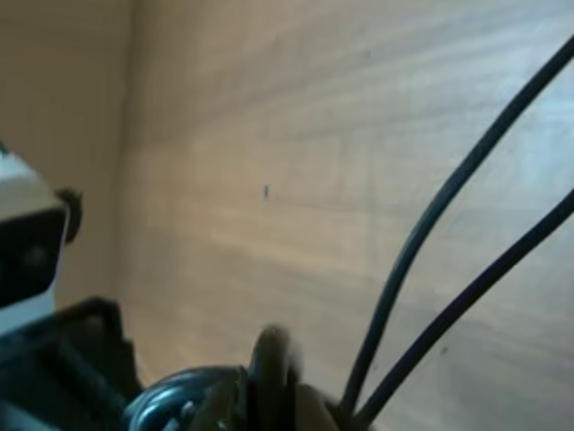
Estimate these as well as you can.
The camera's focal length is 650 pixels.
<question>What's the straight distance from pixel (42, 348) over to pixel (250, 222), in cm? Answer in a sentence.</question>
<answer>Measured in 3D, the distance from pixel (42, 348) to pixel (250, 222) is 35.3 centimeters.</answer>
<question>Which is nearer in depth, pixel (240, 388) or pixel (475, 342)? Answer in a sentence.</question>
<answer>Looking at pixel (240, 388) and pixel (475, 342), what sits nearer the lens is pixel (240, 388).</answer>
<question>what depth is pixel (42, 348) at
[cm] Answer in a sentence.</question>
<answer>The camera sees pixel (42, 348) at a depth of 23.8 centimeters.</answer>
<question>Tell me how far into the scene pixel (248, 252) sits, measured from the camera. [cm] Answer in a sentence.</question>
<answer>Judging by eye, pixel (248, 252) is 58.5 centimeters from the camera.</answer>
